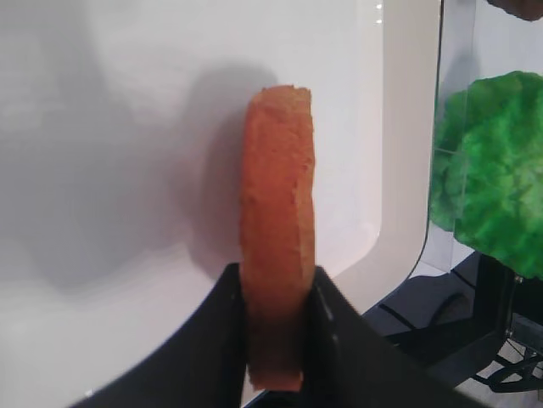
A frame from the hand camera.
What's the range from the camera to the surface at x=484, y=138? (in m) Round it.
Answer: 0.23 m
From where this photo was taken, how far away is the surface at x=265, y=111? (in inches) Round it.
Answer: 4 in
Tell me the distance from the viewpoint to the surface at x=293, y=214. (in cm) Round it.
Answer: 9 cm
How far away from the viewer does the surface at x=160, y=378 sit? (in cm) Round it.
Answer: 7 cm
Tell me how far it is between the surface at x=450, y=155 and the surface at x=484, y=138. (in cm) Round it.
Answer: 2 cm
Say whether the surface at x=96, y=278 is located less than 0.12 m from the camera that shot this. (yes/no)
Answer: no
